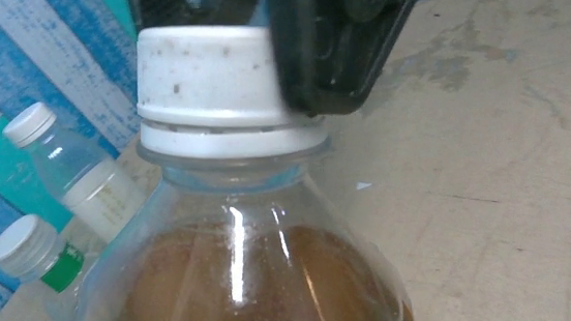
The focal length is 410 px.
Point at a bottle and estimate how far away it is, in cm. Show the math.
Position in the image: (76, 169)
Edges: (50, 192), (94, 142)
Size in the image = sqrt((94 - 50)**2 + (192 - 142)**2) = 67 px
Physical size ~ 5.8 cm
Distance from the camera = focal length * physical size / size in the image = 410 * 5.8 / 67 = 35.5 cm
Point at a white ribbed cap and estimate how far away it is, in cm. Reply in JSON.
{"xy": [29, 244], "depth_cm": 25.9}
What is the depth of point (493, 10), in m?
0.45
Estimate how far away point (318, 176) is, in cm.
40.6
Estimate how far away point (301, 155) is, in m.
0.08
